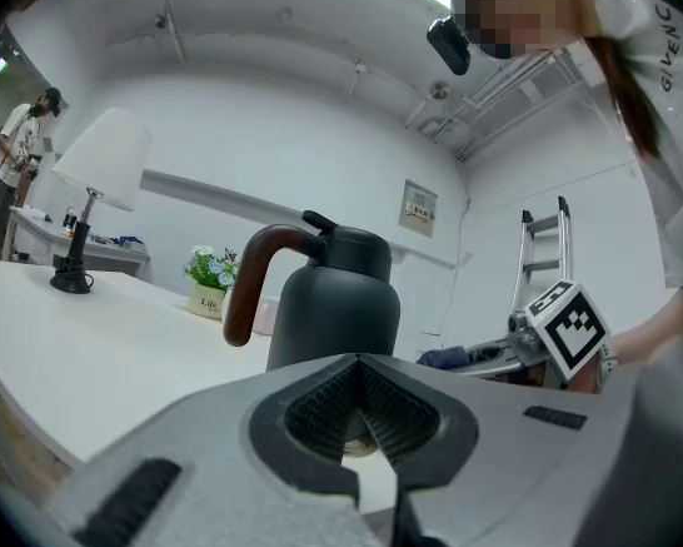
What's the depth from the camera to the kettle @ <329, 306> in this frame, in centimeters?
15.6 centimeters
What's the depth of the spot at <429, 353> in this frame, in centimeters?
20.0 centimeters
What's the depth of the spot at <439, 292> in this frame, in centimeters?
202.9 centimeters
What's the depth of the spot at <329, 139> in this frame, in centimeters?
165.9 centimeters
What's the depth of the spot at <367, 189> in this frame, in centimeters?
176.2 centimeters
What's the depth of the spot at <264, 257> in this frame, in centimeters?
15.0 centimeters
